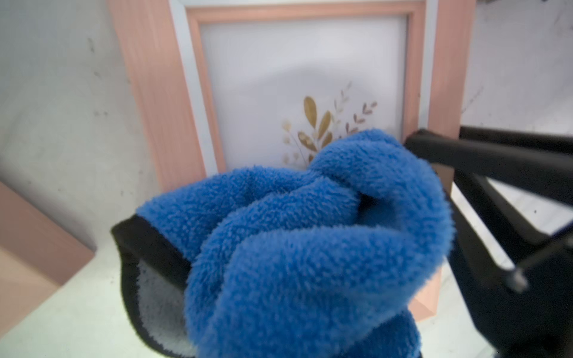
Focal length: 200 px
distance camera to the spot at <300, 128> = 101 mm.
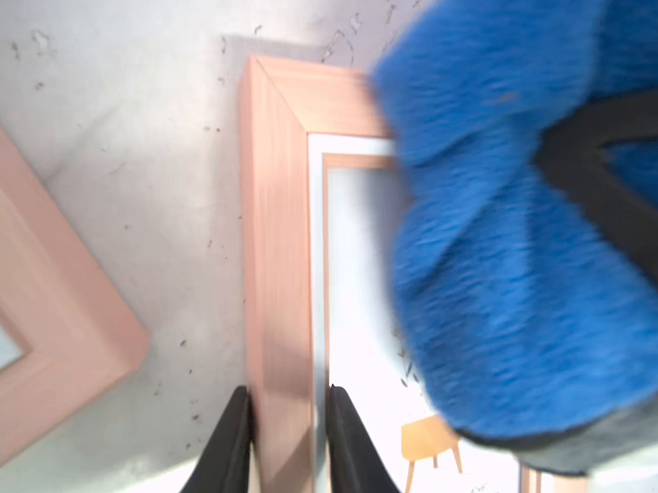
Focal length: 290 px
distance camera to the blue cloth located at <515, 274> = 81 mm.
